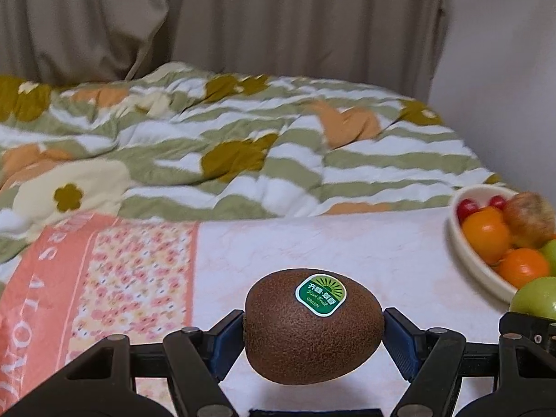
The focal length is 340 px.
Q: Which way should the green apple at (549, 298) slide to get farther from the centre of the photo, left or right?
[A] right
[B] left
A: A
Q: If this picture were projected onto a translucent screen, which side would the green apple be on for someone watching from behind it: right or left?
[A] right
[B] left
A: B
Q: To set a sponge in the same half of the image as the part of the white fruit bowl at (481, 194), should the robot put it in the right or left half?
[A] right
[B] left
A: A
